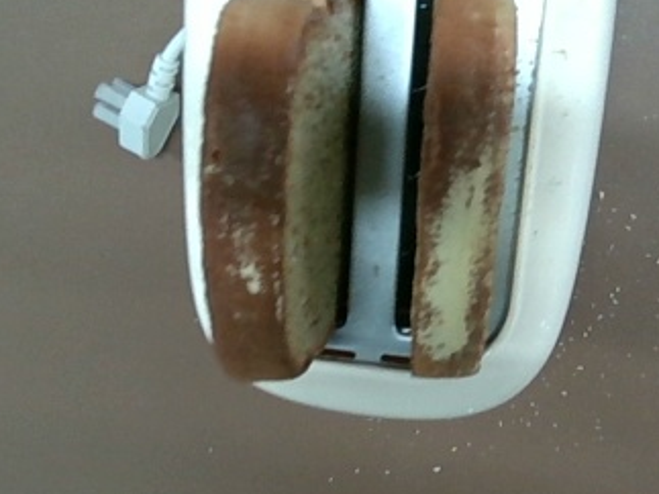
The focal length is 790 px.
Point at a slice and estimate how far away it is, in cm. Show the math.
Location: (472, 52)
Endpoints: (420, 157), (504, 164)
Size in pixels = √((504 - 420)² + (164 - 157)²) = 84 px
Actual size ≈ 1.8 cm
Depth = focal length × actual size / size in pixels = 790 × 1.8 / 84 = 16.9 cm
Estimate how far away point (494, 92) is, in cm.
16.3
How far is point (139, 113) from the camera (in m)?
0.383
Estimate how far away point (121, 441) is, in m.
0.462
